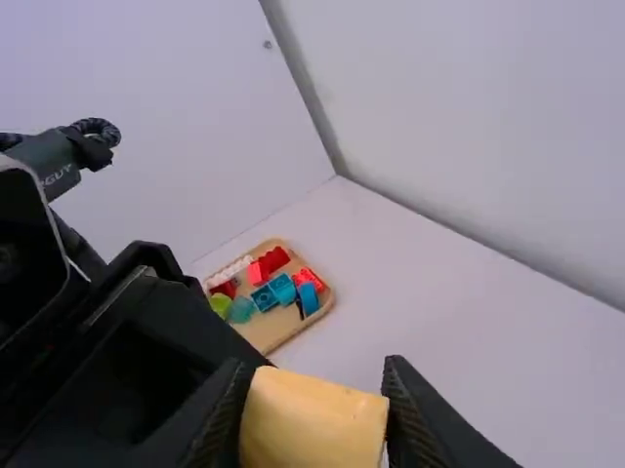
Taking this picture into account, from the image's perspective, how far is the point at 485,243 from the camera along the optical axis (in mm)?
529

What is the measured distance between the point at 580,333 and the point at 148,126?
704 mm

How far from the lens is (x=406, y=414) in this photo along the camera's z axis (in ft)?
0.241

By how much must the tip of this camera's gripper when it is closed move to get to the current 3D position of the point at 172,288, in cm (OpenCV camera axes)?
(-4.5, -1.9, 2.6)

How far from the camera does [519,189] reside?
0.421 metres

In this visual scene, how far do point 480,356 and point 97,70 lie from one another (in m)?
0.703

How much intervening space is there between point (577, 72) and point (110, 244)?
751 mm

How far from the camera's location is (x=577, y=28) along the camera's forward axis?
0.283m

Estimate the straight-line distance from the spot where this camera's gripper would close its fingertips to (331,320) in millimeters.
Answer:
410

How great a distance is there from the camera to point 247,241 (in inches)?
31.32

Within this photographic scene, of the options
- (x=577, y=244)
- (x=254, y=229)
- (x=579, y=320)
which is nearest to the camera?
(x=579, y=320)

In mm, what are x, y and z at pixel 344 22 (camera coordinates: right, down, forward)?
(44, -315, 555)

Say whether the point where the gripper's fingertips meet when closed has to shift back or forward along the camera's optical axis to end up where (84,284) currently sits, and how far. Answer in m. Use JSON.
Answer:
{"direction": "forward", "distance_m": 0.030}

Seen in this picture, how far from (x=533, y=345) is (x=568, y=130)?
0.198 m

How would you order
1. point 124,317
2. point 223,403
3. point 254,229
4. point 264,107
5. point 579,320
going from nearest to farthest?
point 223,403, point 124,317, point 579,320, point 264,107, point 254,229

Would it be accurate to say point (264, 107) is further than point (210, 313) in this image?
Yes

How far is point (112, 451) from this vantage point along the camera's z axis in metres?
0.087

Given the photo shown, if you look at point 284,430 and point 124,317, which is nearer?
point 284,430

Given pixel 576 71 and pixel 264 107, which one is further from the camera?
pixel 264 107

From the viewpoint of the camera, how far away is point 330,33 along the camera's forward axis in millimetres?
611

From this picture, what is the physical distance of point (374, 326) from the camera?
1.508 feet

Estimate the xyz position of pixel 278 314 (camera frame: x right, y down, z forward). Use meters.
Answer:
(-0.050, 0.108, 0.545)

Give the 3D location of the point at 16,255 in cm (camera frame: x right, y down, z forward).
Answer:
(-6.8, 0.4, 8.6)

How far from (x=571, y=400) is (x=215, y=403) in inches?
13.48

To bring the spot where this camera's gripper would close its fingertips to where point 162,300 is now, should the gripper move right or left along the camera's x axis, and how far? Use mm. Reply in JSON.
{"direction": "left", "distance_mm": 47}

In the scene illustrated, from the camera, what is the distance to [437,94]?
1.512ft

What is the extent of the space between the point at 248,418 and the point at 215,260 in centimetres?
72.2
